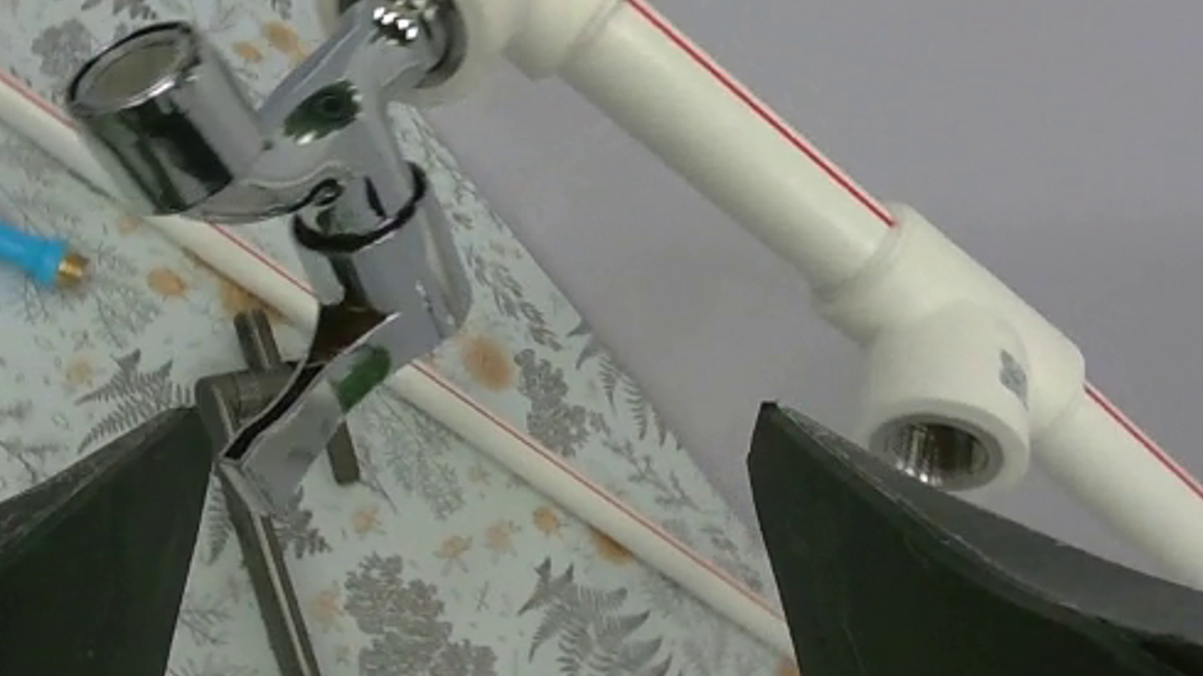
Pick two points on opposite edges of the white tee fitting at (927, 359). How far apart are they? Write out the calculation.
Real size ≈ 5.3 cm
Opposite edges: (840, 285), (1030, 446)
Size in pixels = √((1030 - 840)² + (446 - 285)²) = 249 px
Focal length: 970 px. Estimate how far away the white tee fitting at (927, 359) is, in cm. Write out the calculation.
Distance from the camera = focal length × real size / size in pixels = 970 × 5.3 / 249 = 20.6 cm
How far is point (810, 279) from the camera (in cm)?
23.5
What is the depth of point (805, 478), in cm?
12.7
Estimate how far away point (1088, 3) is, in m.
0.503
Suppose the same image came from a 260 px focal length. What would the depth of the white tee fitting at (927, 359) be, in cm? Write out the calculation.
Distance from the camera = focal length × real size / size in pixels = 260 × 5.3 / 249 = 5.5 cm
